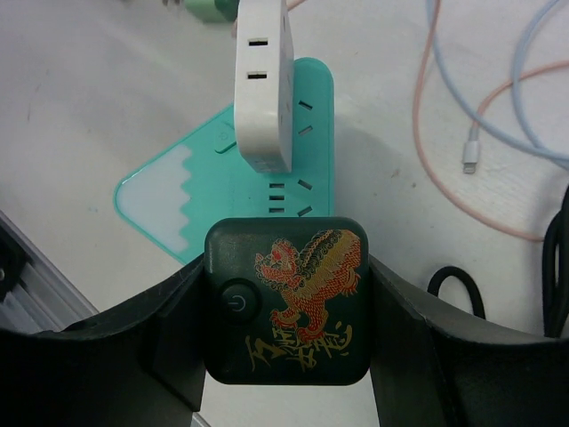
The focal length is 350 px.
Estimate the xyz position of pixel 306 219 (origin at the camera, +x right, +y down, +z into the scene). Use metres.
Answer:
(0.005, 0.000, 0.119)

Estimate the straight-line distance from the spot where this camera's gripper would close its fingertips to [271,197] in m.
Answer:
0.039

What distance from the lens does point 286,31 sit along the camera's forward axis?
0.465 feet

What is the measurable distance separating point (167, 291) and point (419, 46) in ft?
0.776

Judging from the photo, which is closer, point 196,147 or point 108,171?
point 196,147

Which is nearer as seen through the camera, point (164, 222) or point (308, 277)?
point (308, 277)

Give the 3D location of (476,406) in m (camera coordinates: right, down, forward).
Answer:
(0.032, 0.033, 0.060)

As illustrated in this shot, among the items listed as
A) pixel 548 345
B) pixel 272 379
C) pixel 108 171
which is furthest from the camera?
pixel 108 171

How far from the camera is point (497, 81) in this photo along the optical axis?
0.742ft

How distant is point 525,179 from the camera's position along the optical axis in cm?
22.1

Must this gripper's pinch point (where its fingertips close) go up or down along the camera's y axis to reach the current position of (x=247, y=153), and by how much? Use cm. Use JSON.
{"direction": "up", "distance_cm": 4.3}

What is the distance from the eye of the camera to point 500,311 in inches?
8.94

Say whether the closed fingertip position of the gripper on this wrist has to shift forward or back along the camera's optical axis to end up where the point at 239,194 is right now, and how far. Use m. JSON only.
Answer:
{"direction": "forward", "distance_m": 0.027}

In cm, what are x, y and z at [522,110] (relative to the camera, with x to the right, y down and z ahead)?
(14.7, -6.9, 22.1)

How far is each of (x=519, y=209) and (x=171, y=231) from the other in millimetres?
213

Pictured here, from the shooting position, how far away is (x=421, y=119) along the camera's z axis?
243mm

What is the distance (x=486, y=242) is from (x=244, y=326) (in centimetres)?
18.5

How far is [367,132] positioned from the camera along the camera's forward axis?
0.256 metres

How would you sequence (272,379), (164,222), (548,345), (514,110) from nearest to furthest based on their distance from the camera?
(548,345) < (272,379) < (164,222) < (514,110)

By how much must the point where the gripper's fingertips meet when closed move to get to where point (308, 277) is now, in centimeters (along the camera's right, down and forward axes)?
(0.7, 0.2, -3.3)

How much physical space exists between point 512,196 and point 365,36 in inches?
5.97

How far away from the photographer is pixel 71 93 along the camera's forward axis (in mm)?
363

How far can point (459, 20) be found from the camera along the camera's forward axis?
23.4 cm

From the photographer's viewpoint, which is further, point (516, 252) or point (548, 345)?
point (516, 252)

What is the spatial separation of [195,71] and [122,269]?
0.200 meters

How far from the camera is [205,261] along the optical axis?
0.121m

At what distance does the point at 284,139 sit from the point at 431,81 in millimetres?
153
